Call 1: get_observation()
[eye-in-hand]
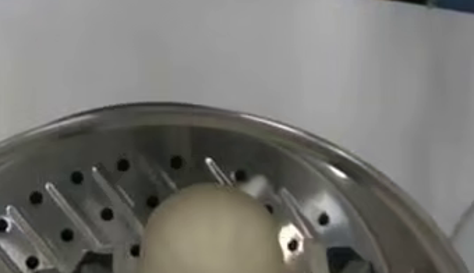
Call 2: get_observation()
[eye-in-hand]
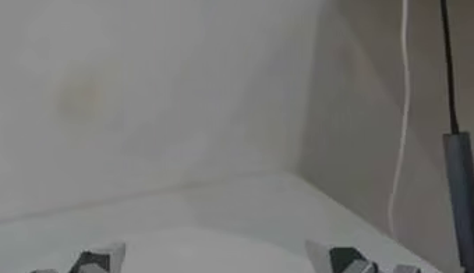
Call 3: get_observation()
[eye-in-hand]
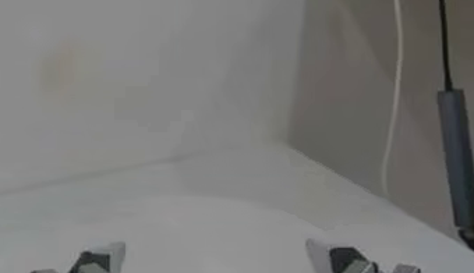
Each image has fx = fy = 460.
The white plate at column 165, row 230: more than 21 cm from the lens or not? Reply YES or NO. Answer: YES
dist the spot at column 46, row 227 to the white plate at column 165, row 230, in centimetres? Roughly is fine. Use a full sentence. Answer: The vector from the spot at column 46, row 227 to the white plate at column 165, row 230 has a length of 11 cm.
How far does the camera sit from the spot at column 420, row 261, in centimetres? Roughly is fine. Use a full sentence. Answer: From where the picture was taken, the spot at column 420, row 261 is about 35 cm away.
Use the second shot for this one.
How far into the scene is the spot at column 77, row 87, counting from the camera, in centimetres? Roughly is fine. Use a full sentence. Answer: Measured from the camera, the spot at column 77, row 87 is 56 cm away.
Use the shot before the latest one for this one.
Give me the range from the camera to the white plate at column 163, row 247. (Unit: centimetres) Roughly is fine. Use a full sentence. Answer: The white plate at column 163, row 247 is at a depth of 44 cm.
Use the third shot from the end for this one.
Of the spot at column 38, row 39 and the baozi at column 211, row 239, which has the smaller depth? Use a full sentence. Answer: Depth-wise, of the spot at column 38, row 39 and the baozi at column 211, row 239, the nearer is the baozi at column 211, row 239.
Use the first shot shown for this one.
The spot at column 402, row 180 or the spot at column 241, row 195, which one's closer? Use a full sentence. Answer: Between the spot at column 241, row 195 and the spot at column 402, row 180, the lens is nearest to the spot at column 241, row 195.
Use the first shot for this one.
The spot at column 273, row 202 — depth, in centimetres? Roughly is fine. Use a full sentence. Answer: Judging by eye, the spot at column 273, row 202 is 26 cm from the camera.
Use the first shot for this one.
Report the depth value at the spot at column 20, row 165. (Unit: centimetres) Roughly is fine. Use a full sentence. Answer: The range from the camera to the spot at column 20, row 165 is 22 cm.
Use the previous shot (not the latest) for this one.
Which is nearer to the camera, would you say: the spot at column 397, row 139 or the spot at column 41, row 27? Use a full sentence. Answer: Looking at the spot at column 397, row 139 and the spot at column 41, row 27, the camera sits closer to the spot at column 41, row 27.
